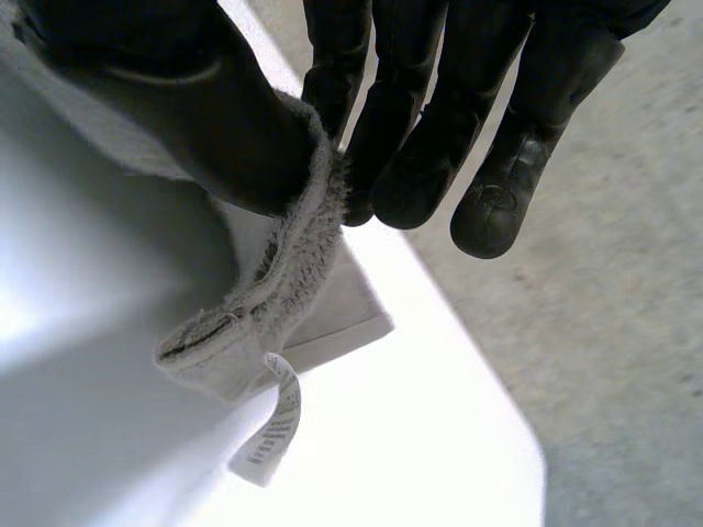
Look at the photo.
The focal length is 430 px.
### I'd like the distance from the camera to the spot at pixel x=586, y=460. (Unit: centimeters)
61.4 centimeters

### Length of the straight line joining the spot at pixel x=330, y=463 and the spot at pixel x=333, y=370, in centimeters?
7.4 centimeters

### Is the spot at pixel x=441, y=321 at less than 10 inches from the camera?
No

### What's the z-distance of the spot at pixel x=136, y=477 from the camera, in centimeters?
19.5 centimeters

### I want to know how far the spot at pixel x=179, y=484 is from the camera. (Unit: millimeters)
210 millimeters

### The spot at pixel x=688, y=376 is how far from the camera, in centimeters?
53.6 centimeters

